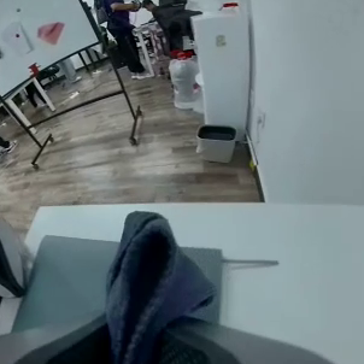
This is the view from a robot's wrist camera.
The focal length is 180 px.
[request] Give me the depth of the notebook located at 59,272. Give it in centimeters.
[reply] 14.8 centimeters
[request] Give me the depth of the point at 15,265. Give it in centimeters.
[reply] 12.9 centimeters
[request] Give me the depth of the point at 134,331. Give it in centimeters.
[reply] 6.3 centimeters
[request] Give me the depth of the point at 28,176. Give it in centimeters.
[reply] 149.7 centimeters
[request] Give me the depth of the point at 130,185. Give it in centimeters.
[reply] 124.7 centimeters
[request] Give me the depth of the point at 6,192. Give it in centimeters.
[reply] 139.6 centimeters
